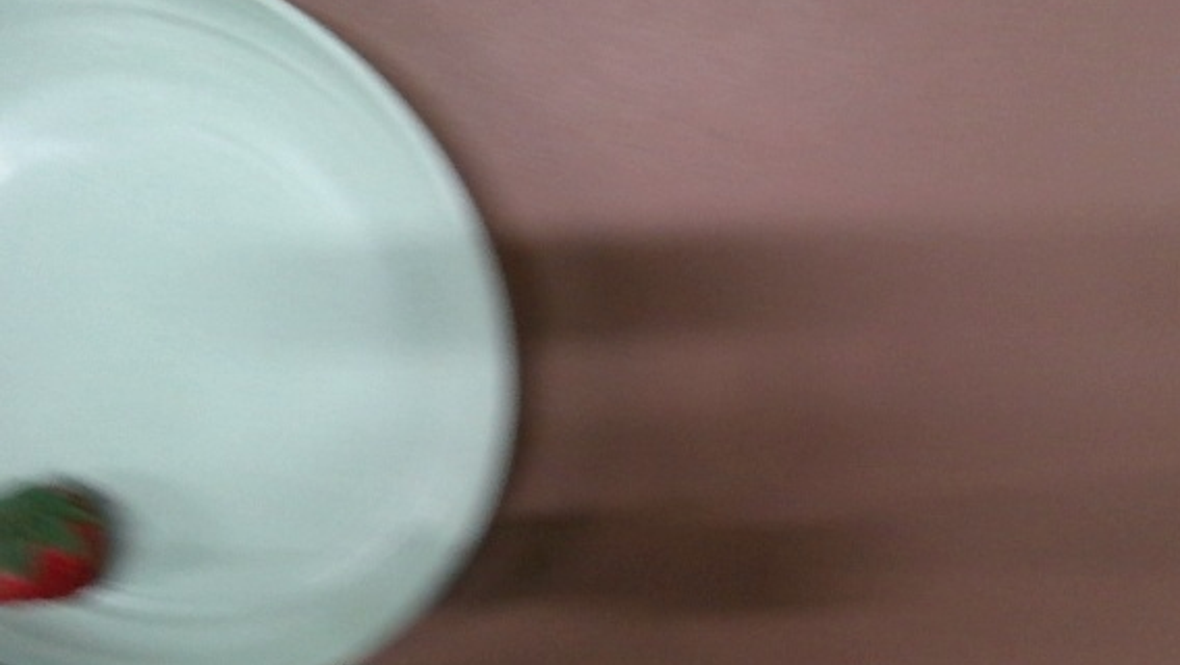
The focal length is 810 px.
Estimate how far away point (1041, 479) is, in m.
0.24
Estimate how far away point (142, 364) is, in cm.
21.9
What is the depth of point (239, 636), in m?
0.23
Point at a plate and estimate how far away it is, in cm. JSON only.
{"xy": [256, 327], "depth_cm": 21.8}
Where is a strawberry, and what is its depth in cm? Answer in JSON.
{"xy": [52, 524], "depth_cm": 21.6}
